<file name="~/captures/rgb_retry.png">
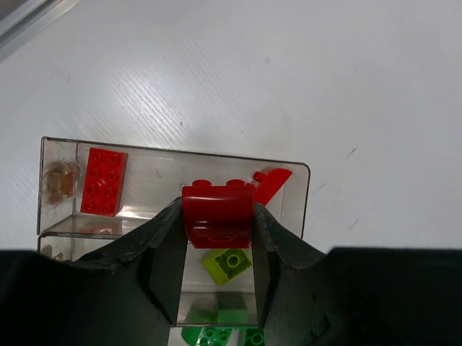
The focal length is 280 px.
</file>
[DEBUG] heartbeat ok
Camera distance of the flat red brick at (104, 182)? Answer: 27.1 cm
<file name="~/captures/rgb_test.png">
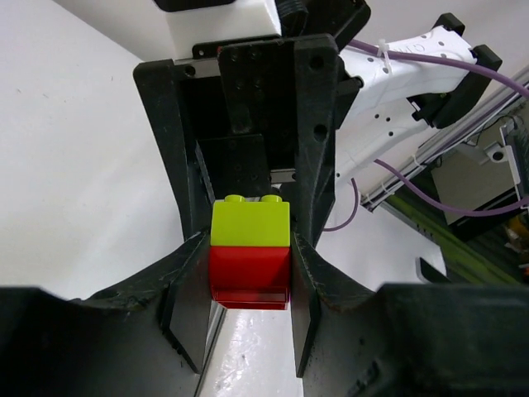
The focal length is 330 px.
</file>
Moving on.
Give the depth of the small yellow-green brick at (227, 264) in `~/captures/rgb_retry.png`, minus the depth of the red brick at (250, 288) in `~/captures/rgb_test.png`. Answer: 16.7 cm
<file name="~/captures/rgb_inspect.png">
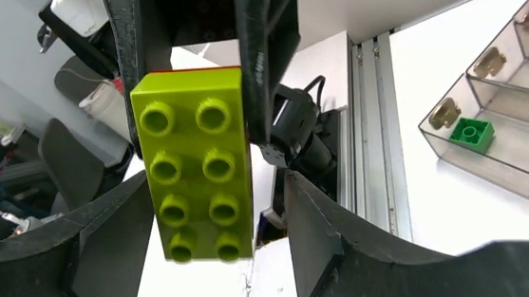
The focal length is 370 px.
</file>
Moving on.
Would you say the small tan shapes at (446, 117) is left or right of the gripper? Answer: Right
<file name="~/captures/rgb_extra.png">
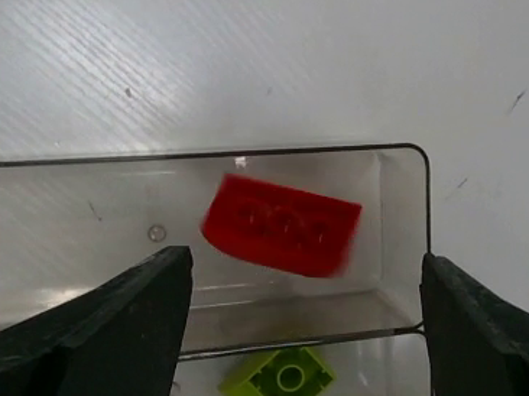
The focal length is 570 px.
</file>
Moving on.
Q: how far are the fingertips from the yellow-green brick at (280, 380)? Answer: 14.1 cm
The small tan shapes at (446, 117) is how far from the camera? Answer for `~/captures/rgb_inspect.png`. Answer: 41.6 cm
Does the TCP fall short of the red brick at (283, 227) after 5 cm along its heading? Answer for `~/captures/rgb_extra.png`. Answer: Yes
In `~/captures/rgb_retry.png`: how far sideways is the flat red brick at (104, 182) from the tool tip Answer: Left: 11.6 cm
